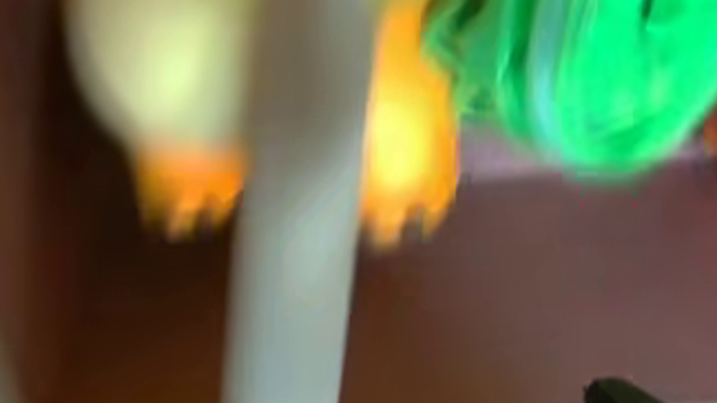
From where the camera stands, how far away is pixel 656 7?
98 millimetres

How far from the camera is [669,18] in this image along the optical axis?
100 millimetres

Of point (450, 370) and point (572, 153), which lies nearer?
point (572, 153)

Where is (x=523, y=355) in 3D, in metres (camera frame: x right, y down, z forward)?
(0.033, 0.031, 0.154)

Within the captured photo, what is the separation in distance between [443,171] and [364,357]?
0.057 meters

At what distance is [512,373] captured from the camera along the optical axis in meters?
0.151

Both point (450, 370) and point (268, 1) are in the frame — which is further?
point (450, 370)

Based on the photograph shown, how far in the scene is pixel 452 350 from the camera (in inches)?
6.10

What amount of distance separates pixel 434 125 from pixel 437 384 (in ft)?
0.210

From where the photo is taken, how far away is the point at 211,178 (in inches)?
4.19

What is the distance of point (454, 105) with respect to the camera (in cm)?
10.6

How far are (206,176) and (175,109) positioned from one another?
0.013m

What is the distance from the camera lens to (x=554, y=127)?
0.335ft

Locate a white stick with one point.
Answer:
[297,235]

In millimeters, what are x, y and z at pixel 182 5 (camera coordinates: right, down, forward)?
(-23, -25, 89)

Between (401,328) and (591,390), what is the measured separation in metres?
0.064

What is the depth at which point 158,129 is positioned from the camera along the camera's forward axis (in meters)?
0.098
